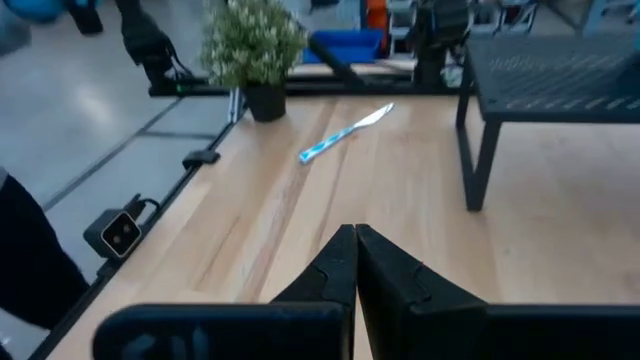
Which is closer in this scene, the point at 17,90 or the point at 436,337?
the point at 436,337

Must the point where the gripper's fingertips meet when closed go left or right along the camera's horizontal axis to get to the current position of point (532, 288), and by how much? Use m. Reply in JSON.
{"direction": "right", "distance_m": 0.191}

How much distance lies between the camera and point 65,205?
6.102 ft

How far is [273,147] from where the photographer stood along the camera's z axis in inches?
21.61

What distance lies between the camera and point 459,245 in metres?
0.353

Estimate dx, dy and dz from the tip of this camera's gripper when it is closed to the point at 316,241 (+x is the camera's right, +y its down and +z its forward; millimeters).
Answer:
(-16, 53, 272)

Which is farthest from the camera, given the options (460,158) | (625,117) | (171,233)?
(460,158)

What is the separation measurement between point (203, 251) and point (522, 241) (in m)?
0.364

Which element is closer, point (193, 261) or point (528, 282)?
point (528, 282)

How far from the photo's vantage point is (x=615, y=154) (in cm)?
43.7

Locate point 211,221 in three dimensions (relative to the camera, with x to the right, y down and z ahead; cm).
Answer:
(-14.6, 5.3, 42.7)

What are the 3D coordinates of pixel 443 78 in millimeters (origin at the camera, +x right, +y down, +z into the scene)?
(234, -196, 614)

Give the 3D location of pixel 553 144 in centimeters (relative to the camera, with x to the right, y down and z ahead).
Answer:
(34.1, -5.4, 46.9)

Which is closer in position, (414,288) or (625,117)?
(414,288)

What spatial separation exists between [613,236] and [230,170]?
493 mm

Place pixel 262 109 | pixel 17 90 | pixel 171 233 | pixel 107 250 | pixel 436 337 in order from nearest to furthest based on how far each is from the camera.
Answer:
1. pixel 436 337
2. pixel 107 250
3. pixel 171 233
4. pixel 262 109
5. pixel 17 90

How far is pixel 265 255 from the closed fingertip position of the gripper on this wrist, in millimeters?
284

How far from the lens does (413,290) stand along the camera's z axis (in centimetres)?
6.2

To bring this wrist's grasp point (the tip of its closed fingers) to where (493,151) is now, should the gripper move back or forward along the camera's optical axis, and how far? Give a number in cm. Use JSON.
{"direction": "forward", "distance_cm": 21.8}

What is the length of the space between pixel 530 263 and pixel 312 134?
37.1 centimetres

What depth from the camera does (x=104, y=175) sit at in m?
2.066

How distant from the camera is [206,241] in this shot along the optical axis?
1.316 feet

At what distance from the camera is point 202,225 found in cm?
42.3

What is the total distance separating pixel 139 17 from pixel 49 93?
12.206 ft

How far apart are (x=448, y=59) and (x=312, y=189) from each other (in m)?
0.387

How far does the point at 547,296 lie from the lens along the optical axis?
298 mm

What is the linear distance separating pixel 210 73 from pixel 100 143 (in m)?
2.409
